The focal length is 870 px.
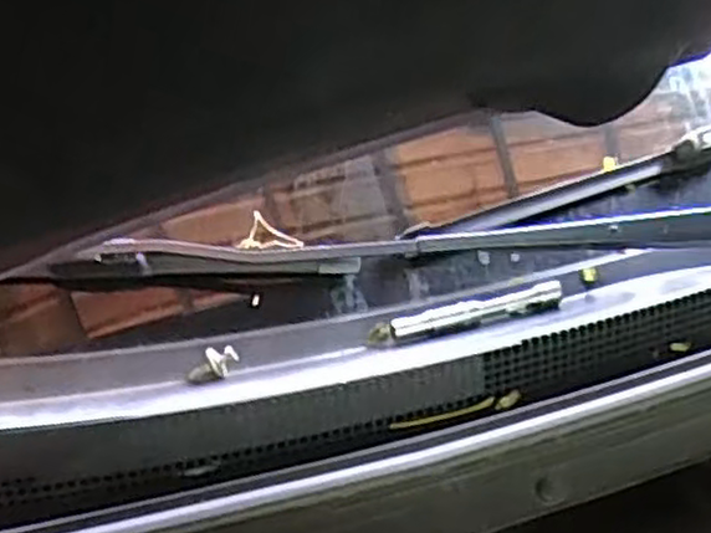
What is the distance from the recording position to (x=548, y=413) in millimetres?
556

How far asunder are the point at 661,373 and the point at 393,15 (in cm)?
34.3

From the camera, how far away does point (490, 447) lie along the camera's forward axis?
0.540m

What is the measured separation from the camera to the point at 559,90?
0.719 meters

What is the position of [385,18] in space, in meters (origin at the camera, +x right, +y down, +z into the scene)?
(0.024, -0.197, 0.692)

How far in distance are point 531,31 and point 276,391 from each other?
37.5 centimetres

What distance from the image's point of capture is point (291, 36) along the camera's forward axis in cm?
66.2

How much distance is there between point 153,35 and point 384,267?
0.739 ft

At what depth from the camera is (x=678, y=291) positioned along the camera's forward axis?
2.024 feet

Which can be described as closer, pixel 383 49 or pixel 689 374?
pixel 689 374

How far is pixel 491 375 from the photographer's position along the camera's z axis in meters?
0.565

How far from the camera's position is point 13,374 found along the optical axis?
56.0 centimetres

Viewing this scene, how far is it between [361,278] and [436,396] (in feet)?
0.348

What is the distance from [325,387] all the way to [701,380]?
262mm

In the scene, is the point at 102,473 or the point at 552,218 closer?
the point at 102,473

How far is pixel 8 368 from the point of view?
563 millimetres

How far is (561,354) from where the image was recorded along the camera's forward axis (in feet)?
1.906

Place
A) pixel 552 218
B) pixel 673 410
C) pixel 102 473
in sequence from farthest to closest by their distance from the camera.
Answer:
pixel 552 218 → pixel 673 410 → pixel 102 473

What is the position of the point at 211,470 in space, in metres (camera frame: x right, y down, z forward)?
(-0.089, 0.126, 0.532)

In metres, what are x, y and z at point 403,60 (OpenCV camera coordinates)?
(0.039, -0.168, 0.707)

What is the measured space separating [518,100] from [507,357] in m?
0.256

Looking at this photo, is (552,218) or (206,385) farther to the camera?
(552,218)

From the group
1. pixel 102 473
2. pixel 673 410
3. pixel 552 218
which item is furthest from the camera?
pixel 552 218
